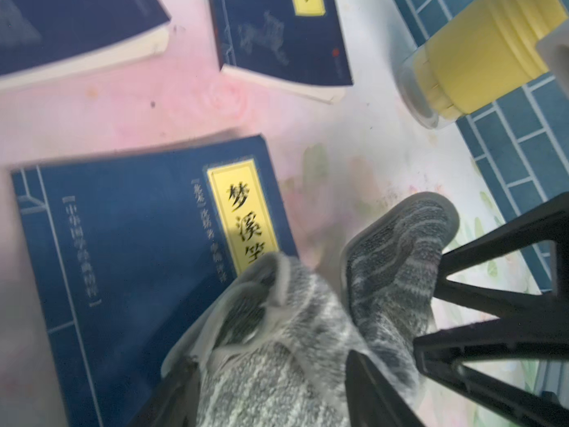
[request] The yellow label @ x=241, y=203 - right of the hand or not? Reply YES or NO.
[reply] NO
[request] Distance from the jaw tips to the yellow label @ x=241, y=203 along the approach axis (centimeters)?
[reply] Roughly 8.6 centimeters ahead of the tips.
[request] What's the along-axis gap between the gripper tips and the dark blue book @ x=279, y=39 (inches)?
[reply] 8.4 inches along the approach axis.
